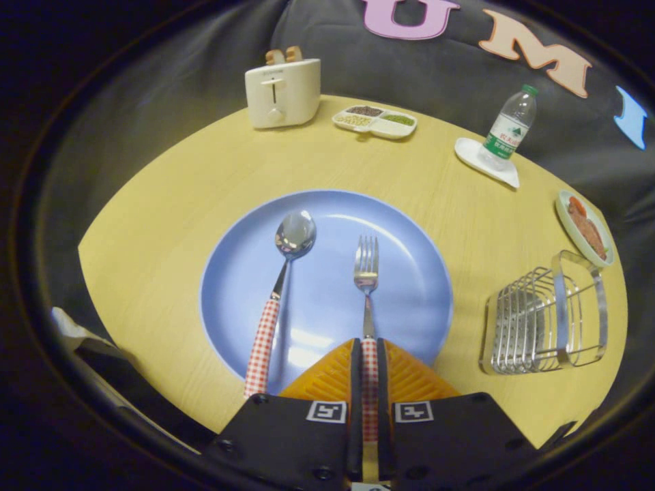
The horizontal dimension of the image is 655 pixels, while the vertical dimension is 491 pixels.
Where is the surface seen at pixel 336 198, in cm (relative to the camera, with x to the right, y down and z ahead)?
(0.8, -5.8, 23.3)

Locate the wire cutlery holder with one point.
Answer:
[545, 320]

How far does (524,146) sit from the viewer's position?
37.7 cm

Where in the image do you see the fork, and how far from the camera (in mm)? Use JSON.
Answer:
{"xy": [367, 273], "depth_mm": 197}

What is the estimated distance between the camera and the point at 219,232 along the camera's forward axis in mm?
246

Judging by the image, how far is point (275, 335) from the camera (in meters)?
0.17

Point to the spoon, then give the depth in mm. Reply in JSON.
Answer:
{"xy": [282, 273], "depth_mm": 195}

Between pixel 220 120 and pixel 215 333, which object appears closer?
pixel 215 333

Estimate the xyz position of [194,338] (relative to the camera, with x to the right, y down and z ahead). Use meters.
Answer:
(-0.141, 0.101, 0.176)

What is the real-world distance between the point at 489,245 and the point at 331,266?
0.638 ft

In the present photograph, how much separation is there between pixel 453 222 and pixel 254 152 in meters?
0.34

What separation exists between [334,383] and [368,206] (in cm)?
19.2

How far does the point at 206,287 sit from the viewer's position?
0.569 ft

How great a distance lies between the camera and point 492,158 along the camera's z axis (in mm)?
296

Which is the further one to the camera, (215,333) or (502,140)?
(502,140)

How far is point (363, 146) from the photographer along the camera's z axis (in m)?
0.34

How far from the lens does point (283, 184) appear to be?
286 millimetres

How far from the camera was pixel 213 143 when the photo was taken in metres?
0.38

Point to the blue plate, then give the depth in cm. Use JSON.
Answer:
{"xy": [409, 299], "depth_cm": 18.1}

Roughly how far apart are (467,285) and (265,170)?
31.6 centimetres

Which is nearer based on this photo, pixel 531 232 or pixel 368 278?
pixel 368 278
